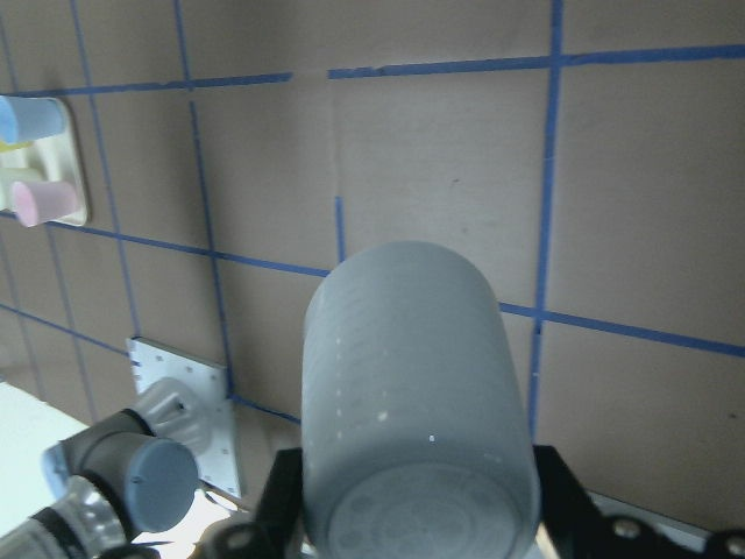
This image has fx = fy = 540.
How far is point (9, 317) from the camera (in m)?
1.301
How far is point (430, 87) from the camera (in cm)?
54.4
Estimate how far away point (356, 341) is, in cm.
14.7
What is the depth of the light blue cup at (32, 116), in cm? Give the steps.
True size ≈ 6.8 cm
Opposite edges: (32, 98), (32, 140)
Size in the image = 140 − 98 = 42 px
Distance from the camera = focal length × true size / size in the image = 540 × 6.8 / 42 = 87.4 cm
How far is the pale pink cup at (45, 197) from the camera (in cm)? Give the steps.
True size ≈ 6.7 cm
Opposite edges: (45, 182), (45, 221)
Size in the image = 221 − 182 = 39 px
Distance from the camera = focal length × true size / size in the image = 540 × 6.7 / 39 = 92.8 cm
